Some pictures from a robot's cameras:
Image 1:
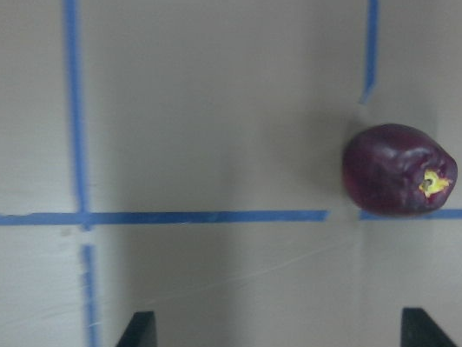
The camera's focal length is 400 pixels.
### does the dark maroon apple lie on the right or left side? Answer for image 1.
right

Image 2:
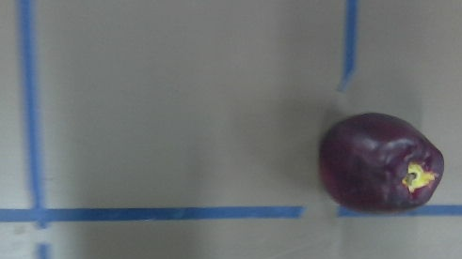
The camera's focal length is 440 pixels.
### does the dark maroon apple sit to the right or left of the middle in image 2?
right

